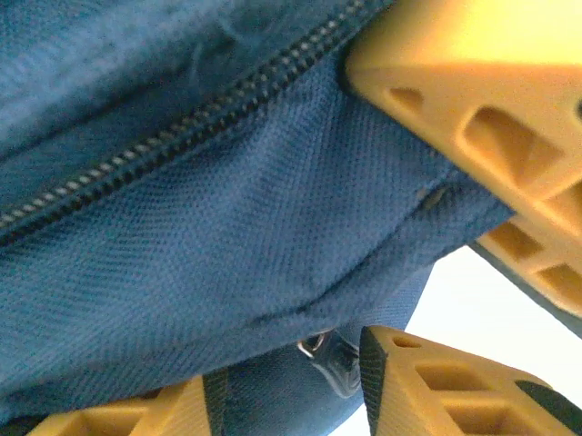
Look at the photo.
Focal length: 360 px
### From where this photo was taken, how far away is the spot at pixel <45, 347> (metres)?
0.050 m

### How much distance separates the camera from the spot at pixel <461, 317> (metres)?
0.249 m

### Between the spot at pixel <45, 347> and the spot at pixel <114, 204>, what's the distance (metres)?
0.022 m

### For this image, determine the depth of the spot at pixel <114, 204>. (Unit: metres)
0.051 m

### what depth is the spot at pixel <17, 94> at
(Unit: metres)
0.041 m

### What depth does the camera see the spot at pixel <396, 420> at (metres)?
0.068 m

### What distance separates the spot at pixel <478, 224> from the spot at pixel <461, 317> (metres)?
0.228 m

